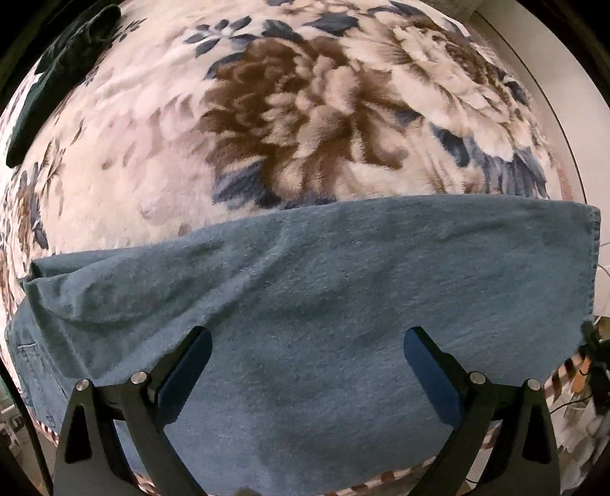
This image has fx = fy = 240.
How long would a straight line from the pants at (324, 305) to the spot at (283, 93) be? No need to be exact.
16 centimetres
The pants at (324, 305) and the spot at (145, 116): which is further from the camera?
the spot at (145, 116)
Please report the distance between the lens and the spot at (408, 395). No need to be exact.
12 centimetres
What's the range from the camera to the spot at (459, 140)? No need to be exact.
14 centimetres
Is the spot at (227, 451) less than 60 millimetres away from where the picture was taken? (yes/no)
no
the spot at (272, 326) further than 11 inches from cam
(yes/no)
no
